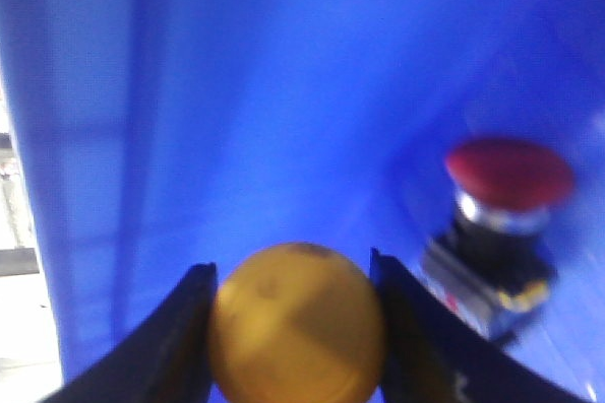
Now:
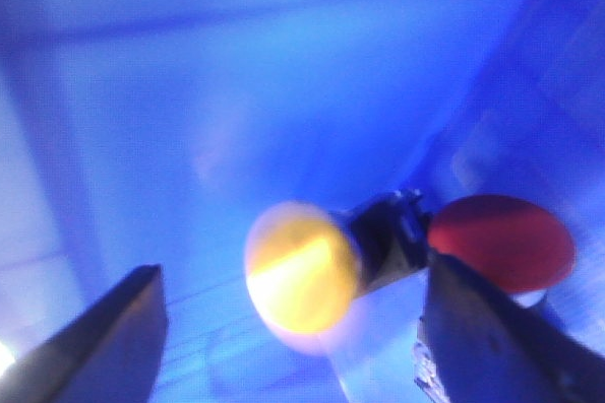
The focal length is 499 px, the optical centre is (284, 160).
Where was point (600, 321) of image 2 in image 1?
[591, 256]
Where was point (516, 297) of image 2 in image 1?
[519, 221]
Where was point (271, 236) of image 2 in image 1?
moved
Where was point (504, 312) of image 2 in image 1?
on the gripper
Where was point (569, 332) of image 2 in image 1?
[560, 265]
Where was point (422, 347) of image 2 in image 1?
[423, 279]
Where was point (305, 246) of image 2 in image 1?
moved
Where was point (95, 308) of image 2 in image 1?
on the gripper
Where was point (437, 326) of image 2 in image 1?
on the gripper
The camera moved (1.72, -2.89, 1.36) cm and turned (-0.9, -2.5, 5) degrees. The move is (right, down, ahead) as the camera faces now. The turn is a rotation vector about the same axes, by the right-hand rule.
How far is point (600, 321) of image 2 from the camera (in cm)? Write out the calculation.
Match in image 1: (591, 256)
Lens distortion: small
With the camera's turn undone = (591, 256) rotated by (0.9, 2.5, -5) degrees = (628, 222)
Parallax in y = 222 - 321 = -99 px
Pixels from centre = 222 - 160 = 62 px
Depth = (focal length * move down - pixels from centre * move ahead) / parallax = (499 * (-2.89) - 62 * 1.36) / (-99) = (-1442.11 - 84.32) / (-99) = -1526.43 / (-99) = 15.4 cm
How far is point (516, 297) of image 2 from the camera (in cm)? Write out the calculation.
Match in image 1: (519, 221)
Lens distortion: small
With the camera's turn undone = (519, 221) rotated by (0.9, 2.5, -5) degrees = (550, 192)
Parallax in y = 192 - 297 = -105 px
Pixels from centre = 192 - 160 = 32 px
Depth = (focal length * move down - pixels from centre * move ahead) / parallax = (499 * (-2.89) - 32 * 1.36) / (-105) = (-1442.11 - 43.52) / (-105) = -1485.63 / (-105) = 14.1 cm
